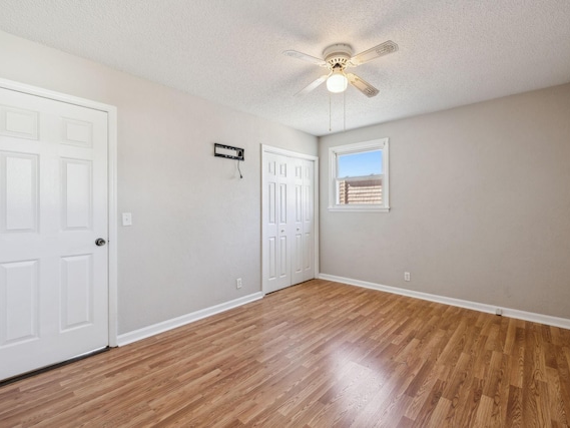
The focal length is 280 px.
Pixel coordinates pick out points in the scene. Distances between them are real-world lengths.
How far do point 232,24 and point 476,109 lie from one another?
295 centimetres

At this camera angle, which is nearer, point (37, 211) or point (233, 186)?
point (37, 211)

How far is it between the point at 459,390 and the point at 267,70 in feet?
9.61

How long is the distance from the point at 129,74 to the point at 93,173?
1002mm

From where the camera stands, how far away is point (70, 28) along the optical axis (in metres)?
2.03

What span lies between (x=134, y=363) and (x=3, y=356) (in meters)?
0.85

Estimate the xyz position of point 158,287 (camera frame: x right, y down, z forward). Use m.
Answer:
(-1.26, 0.74, 2.86)

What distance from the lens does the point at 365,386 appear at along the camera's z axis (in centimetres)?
192

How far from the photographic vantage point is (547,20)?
1.81 meters

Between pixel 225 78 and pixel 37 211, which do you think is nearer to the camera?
pixel 37 211

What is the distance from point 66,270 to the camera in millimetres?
2340

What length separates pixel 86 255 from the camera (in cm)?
244

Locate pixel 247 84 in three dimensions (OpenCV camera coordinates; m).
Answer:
(-0.37, -1.32, 2.86)

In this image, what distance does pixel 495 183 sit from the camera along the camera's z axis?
3.13 meters

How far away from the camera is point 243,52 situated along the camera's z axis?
229cm

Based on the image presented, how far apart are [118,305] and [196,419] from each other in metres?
1.42

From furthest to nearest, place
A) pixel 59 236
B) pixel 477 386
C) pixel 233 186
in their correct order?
pixel 233 186
pixel 59 236
pixel 477 386

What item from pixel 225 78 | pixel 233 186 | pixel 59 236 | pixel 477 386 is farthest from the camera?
pixel 233 186

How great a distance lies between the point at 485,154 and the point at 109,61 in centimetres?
399

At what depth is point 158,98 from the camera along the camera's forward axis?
286cm

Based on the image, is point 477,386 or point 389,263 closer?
point 477,386

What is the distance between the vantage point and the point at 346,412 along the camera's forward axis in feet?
5.49

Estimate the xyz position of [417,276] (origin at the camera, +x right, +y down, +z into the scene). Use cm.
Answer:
(182, 85, 376)
